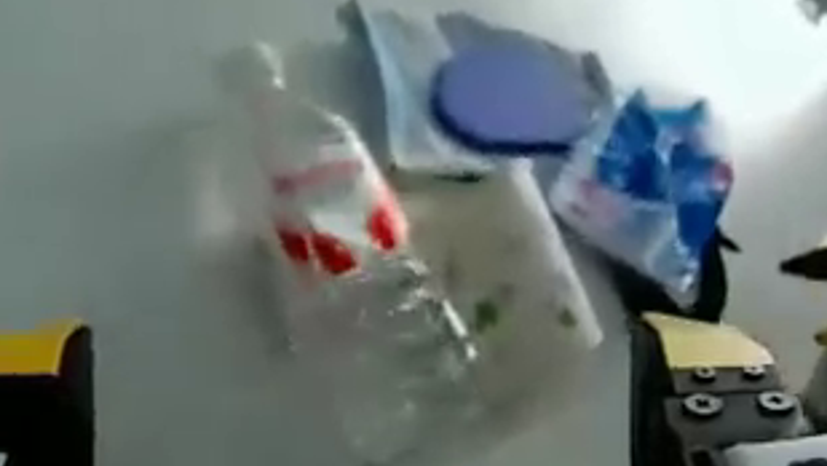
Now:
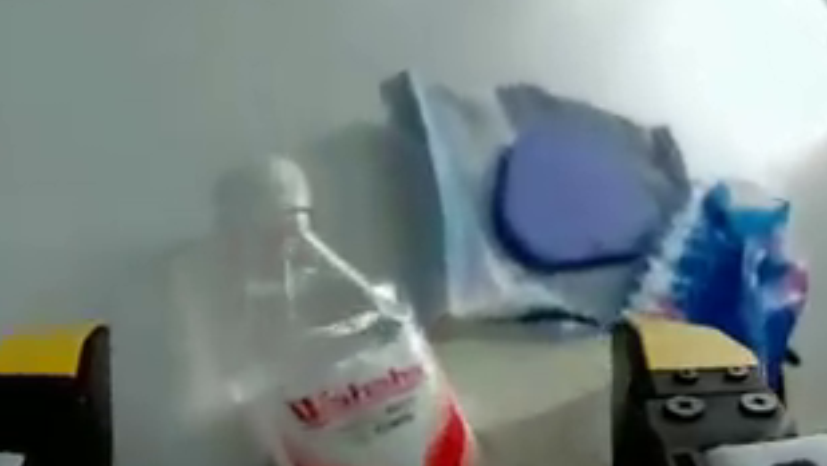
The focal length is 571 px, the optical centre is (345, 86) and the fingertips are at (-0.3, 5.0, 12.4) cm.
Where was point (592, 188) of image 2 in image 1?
[522, 93]
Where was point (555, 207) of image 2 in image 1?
[487, 103]
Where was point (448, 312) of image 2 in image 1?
[396, 166]
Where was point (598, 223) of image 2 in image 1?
[527, 118]
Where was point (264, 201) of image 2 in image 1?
[252, 70]
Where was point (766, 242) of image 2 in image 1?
[683, 132]
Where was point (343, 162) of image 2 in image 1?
[310, 70]
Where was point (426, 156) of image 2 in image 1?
[374, 63]
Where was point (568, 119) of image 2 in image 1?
[500, 42]
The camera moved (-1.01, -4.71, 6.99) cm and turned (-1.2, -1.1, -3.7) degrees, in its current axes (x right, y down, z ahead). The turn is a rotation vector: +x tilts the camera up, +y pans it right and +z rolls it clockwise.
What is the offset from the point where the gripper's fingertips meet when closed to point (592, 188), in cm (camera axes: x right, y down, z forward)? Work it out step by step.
Match in image 1: (522, 93)
Lens distortion: too large to triangulate
Depth: about 26.9 cm
Right of the camera: about 12.6 cm
Down from the camera: about 5.2 cm
Offset = (right, down, depth) - fingertips = (12.6, 5.2, 26.9) - (-0.3, 5.0, 12.4) = (12.9, 0.2, 14.5) cm
Would closing now pinch that exact spot? no
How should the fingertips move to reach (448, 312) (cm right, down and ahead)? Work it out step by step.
Match in image 1: (396, 166)
Lens distortion: too large to triangulate
Depth: about 18.9 cm
Right of the camera: about 3.7 cm
Down from the camera: about 8.0 cm
Offset = (right, down, depth) - fingertips = (3.7, 8.0, 18.9) - (-0.3, 5.0, 12.4) = (4.0, 3.0, 6.5) cm
Would closing now pinch that exact spot? no
